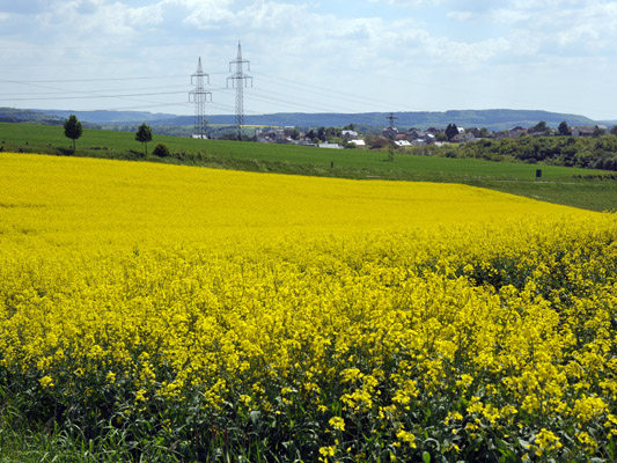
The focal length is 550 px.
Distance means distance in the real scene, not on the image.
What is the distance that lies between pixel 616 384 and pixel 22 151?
38.9 meters

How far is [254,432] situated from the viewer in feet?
15.9

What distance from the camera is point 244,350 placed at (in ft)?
18.5

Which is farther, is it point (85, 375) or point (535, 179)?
point (535, 179)

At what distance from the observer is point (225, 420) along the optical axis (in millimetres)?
5091

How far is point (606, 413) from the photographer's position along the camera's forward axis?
4408mm

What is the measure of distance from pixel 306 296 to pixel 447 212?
70.5ft

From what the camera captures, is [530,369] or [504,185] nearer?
[530,369]

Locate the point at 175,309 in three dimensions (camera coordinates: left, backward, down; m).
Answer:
(1.80, -7.43, 1.06)

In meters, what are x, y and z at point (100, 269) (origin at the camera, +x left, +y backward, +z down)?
(4.34, -11.40, 0.78)

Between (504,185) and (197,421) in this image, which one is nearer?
(197,421)

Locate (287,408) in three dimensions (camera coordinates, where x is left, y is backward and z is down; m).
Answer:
(0.19, -5.03, 1.61)

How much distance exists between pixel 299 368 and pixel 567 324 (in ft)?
12.2

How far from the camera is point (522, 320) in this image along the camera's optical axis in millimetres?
7254

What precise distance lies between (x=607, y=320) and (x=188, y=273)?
7.11m

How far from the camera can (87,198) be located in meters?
24.3

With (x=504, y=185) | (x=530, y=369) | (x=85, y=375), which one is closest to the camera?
(x=530, y=369)

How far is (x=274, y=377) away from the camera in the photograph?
5.29 metres

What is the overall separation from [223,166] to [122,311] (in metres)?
36.1

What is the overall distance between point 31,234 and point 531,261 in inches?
609

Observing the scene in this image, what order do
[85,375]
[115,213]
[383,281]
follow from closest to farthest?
[85,375]
[383,281]
[115,213]

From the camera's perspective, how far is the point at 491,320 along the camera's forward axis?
671 cm

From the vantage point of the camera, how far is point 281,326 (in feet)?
19.7
